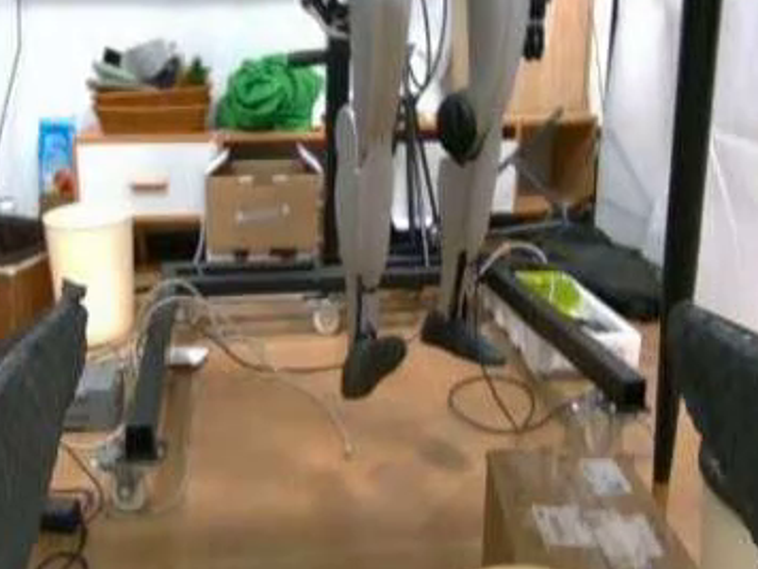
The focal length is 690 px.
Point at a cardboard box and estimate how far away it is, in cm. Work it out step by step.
Position in the image: (260, 199)
Endpoints: (207, 206), (318, 206)
Apparent size = 318 - 207 = 111 px
True size ≈ 34.0 cm
Distance = focal length * true size / apparent size = 690 * 34.0 / 111 = 211.4 cm
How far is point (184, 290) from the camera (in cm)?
198.4
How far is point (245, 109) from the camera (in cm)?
225.7
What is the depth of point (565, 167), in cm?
246.2
